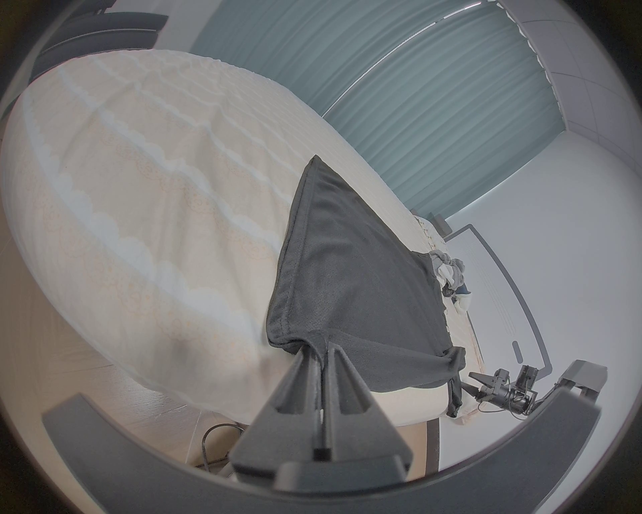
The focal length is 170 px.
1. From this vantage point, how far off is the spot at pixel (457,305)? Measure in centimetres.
Around 79.8 centimetres.
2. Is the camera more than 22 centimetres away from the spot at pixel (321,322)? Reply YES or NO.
NO
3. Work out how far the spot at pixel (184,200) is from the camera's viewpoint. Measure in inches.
It's about 4.1 inches away.
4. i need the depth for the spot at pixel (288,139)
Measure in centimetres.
It's 30.9 centimetres away.
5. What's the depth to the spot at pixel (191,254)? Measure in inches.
Estimated at 3.7 inches.
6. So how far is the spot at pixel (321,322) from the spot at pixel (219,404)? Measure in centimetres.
I get 8.9 centimetres.
